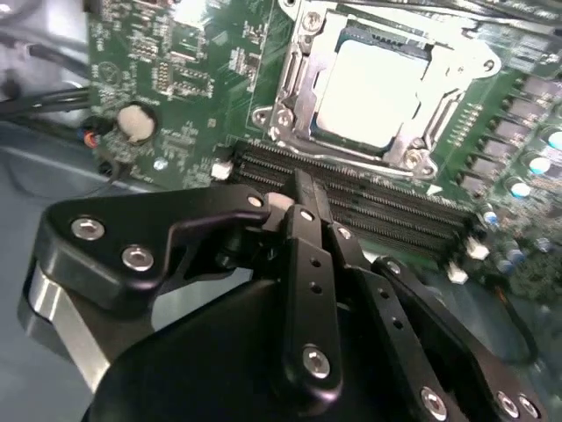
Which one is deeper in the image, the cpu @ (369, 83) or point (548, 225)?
Point (548, 225), by depth.
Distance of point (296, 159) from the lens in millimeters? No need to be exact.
It's about 196 mm away.
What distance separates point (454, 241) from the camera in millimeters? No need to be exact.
The camera is 204 mm from point (454, 241).
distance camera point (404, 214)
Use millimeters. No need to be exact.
204 mm.
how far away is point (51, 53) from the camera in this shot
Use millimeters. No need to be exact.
201 mm or so.
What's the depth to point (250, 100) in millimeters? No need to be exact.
I'd estimate 183 mm.
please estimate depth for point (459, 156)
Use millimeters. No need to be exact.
Around 182 mm.
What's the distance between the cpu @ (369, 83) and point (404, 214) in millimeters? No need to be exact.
Approximately 81 mm.
